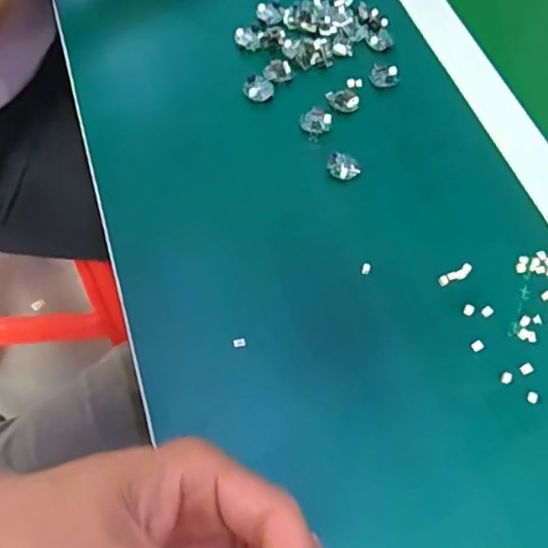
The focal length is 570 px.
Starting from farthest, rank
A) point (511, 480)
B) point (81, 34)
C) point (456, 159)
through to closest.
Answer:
point (81, 34) > point (456, 159) > point (511, 480)

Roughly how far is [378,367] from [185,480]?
177mm

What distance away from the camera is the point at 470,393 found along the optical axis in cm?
34.9

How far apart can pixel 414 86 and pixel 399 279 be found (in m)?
0.177

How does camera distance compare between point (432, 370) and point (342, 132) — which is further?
point (342, 132)

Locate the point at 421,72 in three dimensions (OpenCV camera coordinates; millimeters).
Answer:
(121, -165, 468)

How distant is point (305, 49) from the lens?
0.467 meters

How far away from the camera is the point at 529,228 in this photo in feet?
1.320

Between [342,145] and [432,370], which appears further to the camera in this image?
[342,145]

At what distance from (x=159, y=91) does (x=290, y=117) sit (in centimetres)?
11.2

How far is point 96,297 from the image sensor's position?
3.084ft

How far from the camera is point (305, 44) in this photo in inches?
18.40

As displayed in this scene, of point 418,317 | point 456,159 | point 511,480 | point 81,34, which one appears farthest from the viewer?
point 81,34

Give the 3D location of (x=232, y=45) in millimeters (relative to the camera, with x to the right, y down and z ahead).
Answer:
(-35, -190, 475)

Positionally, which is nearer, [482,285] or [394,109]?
[482,285]

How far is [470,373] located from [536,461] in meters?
0.060

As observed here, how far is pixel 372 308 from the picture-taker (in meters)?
0.371

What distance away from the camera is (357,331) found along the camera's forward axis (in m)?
0.365

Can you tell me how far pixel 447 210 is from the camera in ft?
1.323

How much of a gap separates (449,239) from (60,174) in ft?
1.347

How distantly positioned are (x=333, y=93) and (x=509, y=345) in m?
0.234

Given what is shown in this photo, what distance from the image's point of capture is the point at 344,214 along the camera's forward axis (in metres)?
0.402

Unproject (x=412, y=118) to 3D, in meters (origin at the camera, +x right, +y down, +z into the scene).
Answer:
(0.107, -0.120, 0.441)
